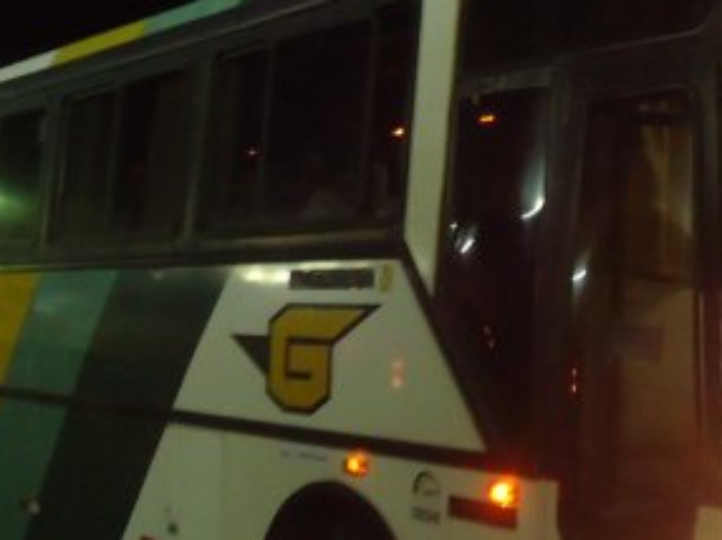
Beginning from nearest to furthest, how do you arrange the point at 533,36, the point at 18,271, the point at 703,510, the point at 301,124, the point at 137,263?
the point at 703,510 < the point at 533,36 < the point at 301,124 < the point at 137,263 < the point at 18,271

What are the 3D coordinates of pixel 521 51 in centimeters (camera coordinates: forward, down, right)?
(462, -74, 54)

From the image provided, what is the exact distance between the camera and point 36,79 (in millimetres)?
8296

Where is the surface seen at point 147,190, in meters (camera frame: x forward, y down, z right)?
(6.91, -0.39, -1.05)

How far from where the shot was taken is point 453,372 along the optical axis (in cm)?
472

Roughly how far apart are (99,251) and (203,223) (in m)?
1.10

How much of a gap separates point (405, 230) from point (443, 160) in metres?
0.31

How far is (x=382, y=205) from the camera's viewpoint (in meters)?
5.20

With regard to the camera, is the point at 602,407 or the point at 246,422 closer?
the point at 602,407

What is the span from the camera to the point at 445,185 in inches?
191

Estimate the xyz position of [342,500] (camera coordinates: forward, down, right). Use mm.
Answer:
(5463, 930, -76)

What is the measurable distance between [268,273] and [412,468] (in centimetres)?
131

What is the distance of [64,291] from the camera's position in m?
7.60

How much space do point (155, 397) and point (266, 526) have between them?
1.21 meters

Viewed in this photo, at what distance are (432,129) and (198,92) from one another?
1953 millimetres

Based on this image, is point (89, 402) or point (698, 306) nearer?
point (698, 306)

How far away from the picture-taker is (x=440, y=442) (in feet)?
15.7

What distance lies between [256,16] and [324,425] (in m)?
1.96

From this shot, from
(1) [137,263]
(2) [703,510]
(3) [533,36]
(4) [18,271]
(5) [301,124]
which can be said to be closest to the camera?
(2) [703,510]

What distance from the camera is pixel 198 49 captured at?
6.64 meters

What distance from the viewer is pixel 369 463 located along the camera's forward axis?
16.9 feet

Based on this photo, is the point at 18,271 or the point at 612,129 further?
the point at 18,271

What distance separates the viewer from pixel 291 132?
19.3 feet
